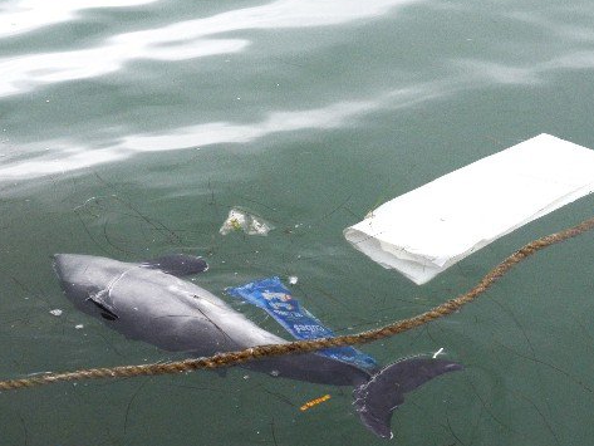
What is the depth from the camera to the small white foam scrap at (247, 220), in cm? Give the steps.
Edge pixels: (220, 228), (270, 228)
Actual size parallel to the image plane: about 25.8 cm
Size in the image = 270 - 220 = 50 px
Focal length: about 960 px
Depth = focal length * actual size / size in the image = 960 * 25.8 / 50 = 495.4 cm
